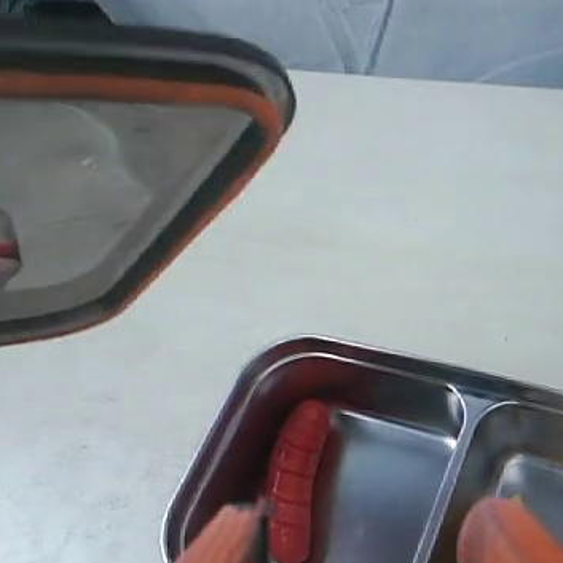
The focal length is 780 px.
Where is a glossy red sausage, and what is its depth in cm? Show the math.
Location: (300, 445)
Opposite edges: (267, 478), (311, 485)
Span in pixels = √((311 - 267)² + (485 - 478)²) = 45 px
Real span ≈ 2.5 cm
Depth = focal length · real span / span in pixels = 780 · 2.5 / 45 = 43.3 cm
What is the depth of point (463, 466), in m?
0.391
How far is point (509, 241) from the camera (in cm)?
51.7
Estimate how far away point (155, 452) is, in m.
0.496
